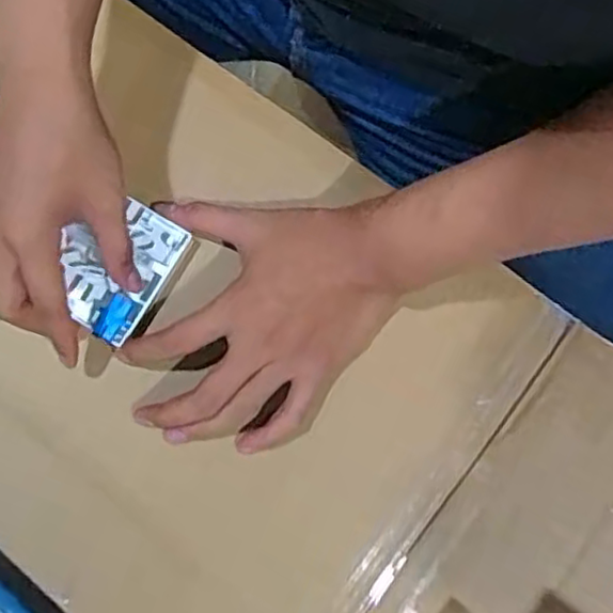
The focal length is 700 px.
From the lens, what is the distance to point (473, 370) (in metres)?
0.467

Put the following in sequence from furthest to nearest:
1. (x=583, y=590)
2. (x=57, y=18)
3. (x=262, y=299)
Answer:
(x=583, y=590) → (x=262, y=299) → (x=57, y=18)

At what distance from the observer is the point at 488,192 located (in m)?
0.368

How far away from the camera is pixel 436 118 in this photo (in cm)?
45.5

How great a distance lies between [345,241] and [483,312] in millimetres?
117

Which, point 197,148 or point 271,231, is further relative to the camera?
point 197,148

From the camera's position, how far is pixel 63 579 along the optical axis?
438mm

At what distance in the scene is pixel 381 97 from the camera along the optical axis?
468mm

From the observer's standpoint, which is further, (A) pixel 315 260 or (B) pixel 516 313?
(B) pixel 516 313

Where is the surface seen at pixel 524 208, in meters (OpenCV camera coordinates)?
(0.103, -0.049, 0.355)

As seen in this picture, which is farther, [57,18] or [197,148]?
[197,148]

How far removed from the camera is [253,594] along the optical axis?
0.441 meters

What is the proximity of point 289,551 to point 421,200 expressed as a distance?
22.9 cm

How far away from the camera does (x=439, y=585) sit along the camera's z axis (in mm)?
443

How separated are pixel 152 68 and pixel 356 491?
1.037 ft

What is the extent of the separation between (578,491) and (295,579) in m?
0.179

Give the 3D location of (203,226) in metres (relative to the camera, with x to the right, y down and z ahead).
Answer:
(-0.066, -0.051, 0.433)

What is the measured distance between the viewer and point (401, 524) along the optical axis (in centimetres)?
44.9

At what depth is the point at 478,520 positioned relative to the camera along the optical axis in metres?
0.453

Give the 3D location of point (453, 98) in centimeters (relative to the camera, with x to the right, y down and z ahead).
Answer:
(8.8, -13.1, 44.3)

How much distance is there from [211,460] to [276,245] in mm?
159

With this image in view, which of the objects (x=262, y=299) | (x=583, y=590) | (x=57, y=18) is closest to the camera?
(x=57, y=18)

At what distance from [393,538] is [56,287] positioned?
0.824ft
